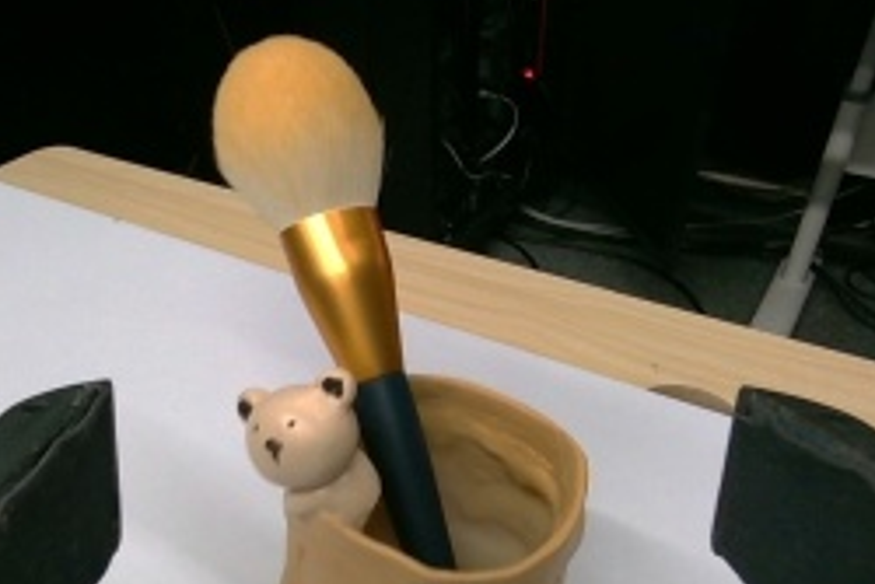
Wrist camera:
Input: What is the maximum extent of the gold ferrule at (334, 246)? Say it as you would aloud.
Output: Forty-five millimetres
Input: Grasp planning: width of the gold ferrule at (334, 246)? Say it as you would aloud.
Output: Twenty-four millimetres
